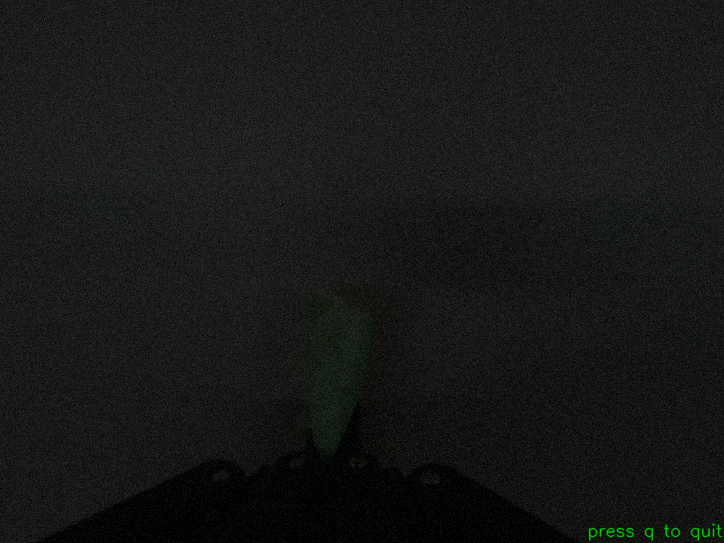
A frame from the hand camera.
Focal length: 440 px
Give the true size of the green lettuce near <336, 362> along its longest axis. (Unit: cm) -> ~4.6 cm
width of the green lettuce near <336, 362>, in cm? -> ~2.0 cm
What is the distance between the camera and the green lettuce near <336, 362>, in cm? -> ~12.6 cm
